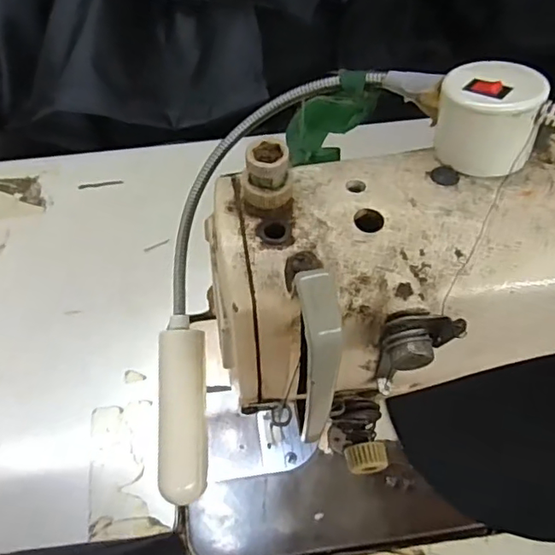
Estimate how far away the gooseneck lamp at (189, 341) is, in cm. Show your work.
Edges: (403, 71), (161, 494)
Actual span ≈ 22.3 cm
Apparent span = √((403 − 161)² + (494 − 71)²) = 487 px
Focal length ≈ 560 px
Distance = focal length × actual span / apparent span = 560 × 22.3 / 487 = 25.6 cm
